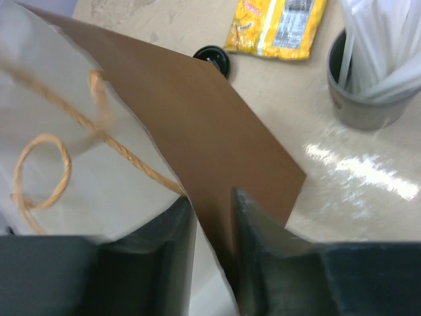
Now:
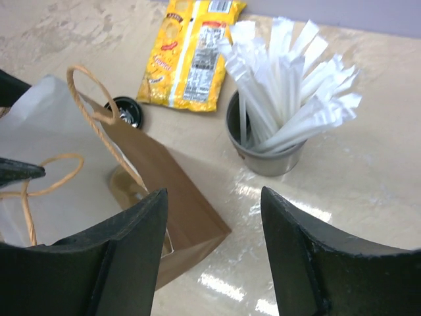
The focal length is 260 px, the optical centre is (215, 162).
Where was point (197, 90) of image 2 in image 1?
[289, 35]
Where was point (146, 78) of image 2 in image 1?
[234, 24]
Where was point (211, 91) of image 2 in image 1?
[305, 36]
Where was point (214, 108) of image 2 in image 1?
[307, 55]
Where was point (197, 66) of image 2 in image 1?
[290, 8]
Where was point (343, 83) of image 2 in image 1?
out of view
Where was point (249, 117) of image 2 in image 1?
[353, 60]
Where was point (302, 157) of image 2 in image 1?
[407, 110]
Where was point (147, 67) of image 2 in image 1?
[236, 13]
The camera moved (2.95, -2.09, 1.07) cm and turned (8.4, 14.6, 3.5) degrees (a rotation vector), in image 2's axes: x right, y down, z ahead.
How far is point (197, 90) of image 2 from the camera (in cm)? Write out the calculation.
In image 1: (289, 35)
Lens distortion: small
Corrected for the turn = (289, 35) rotated by (-8.4, -14.6, -3.5) degrees = (213, 81)
Parallax in x = 213 − 197 = 16 px
Pixels from centre = 213 − 215 = -2 px
Depth = (focal length × move right − pixels from centre × move ahead) / parallax = (260 × 2.95 − (-2) × 1.07) / 16 = (767 − (-2.14)) / 16 = 769.14 / 16 = 48.1 cm
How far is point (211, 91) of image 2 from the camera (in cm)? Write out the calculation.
In image 1: (305, 36)
Lens distortion: small
Corrected for the turn = (305, 36) rotated by (-8.4, -14.6, -3.5) degrees = (227, 82)
Parallax in x = 227 − 211 = 16 px
Pixels from centre = 227 − 215 = 12 px
Depth = (focal length × move right − pixels from centre × move ahead) / parallax = (260 × 2.95 − 12 × 1.07) / 16 = (767 − 12.84) / 16 = 754.16 / 16 = 47.1 cm
